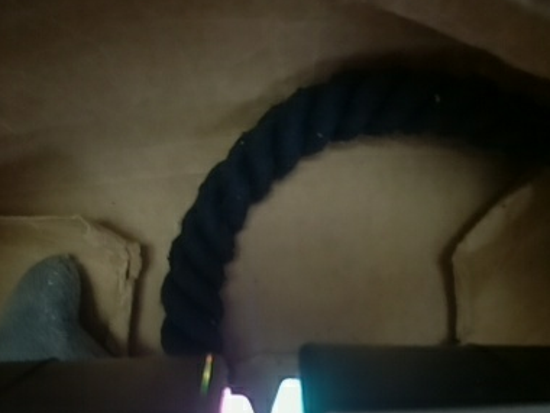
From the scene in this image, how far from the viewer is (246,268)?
148mm

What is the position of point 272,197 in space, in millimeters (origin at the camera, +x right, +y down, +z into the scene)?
(-1, -3, 146)

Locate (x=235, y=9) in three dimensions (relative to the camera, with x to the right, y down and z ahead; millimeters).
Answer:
(-9, -44, 107)

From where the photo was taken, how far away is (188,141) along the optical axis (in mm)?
140

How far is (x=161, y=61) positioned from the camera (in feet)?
0.39

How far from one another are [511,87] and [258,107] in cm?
7.1

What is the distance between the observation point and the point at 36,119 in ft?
0.42

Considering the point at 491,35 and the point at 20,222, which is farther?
the point at 20,222

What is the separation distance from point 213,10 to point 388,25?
45 mm

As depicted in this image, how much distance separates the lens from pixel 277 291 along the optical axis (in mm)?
150

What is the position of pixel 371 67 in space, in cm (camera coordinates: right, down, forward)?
(2.6, -3.8, 13.1)

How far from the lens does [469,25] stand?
84 mm

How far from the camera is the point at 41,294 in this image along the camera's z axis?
119 millimetres

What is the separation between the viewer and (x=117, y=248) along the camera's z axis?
13.8cm

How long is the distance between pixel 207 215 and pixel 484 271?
85mm

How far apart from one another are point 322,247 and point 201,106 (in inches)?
2.20

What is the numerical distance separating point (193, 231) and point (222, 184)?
0.02 metres

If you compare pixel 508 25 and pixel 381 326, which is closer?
pixel 508 25

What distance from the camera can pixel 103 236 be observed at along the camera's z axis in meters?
0.14

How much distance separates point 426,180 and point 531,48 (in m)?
0.07
